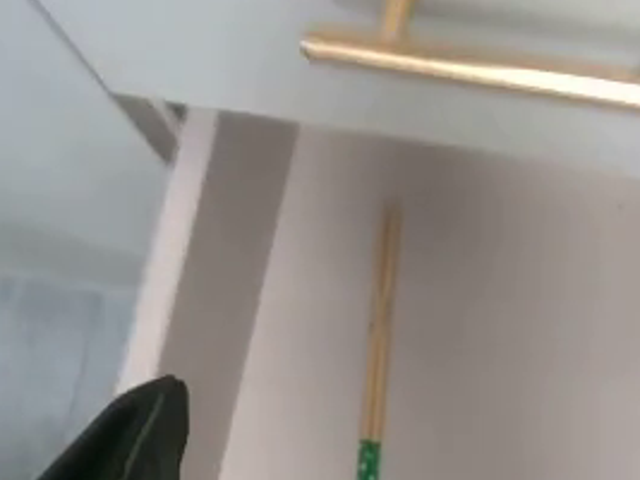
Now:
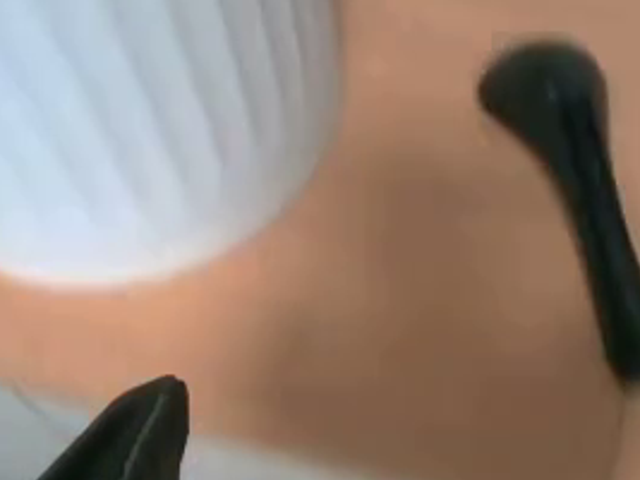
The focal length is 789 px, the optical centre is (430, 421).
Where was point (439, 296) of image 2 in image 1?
out of view
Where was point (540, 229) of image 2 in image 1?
out of view
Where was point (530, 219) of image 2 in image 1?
out of view
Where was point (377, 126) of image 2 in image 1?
out of view
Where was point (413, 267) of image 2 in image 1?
out of view
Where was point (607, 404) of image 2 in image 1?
out of view
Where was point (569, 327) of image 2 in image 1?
out of view
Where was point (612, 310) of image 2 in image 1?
out of view
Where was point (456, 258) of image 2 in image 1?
out of view
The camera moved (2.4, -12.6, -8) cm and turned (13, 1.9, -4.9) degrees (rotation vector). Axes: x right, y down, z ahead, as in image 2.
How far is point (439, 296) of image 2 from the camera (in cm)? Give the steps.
Same point in image 1: out of view, so can't triangulate
Depth ≈ 28.1 cm
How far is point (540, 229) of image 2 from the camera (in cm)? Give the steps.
Same point in image 1: out of view, so can't triangulate
Depth ≈ 29.2 cm
